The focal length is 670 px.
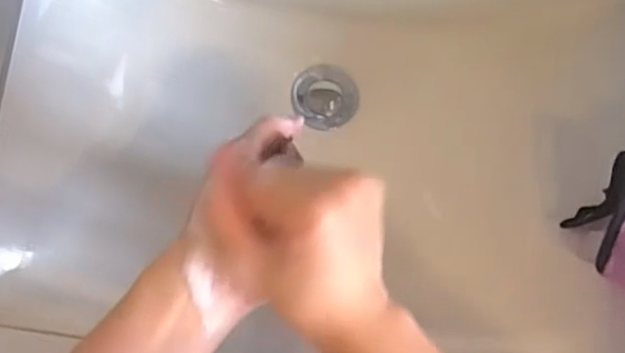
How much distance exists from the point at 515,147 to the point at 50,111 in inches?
14.92

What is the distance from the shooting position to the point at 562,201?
0.52 m

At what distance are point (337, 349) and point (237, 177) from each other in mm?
94

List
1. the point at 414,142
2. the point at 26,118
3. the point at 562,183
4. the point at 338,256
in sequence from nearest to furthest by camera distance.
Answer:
the point at 338,256 < the point at 26,118 < the point at 562,183 < the point at 414,142

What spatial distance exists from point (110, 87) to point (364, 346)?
314 millimetres

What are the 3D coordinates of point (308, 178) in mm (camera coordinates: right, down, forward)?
(-2, 1, 312)

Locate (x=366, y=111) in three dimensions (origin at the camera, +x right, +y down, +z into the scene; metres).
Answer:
(0.054, -0.065, 0.670)

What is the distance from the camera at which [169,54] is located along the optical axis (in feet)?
1.80

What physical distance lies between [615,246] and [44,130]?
0.41m

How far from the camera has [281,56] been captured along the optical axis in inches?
23.55

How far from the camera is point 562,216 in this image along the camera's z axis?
50.9 cm

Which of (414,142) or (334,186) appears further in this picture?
(414,142)

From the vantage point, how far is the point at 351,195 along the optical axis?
31.0 centimetres

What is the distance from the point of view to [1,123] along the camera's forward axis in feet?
1.49

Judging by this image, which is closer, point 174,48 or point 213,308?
point 213,308

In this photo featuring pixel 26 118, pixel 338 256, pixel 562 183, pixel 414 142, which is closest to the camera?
pixel 338 256

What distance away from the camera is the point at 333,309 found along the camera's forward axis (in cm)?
31.6

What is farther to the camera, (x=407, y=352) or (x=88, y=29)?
(x=88, y=29)

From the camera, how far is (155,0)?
54.5 centimetres

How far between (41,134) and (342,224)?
28.6 cm

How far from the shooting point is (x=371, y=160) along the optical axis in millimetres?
668

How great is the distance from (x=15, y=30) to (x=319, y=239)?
295 mm

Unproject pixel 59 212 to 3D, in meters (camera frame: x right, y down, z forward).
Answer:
(-0.192, 0.027, 0.504)
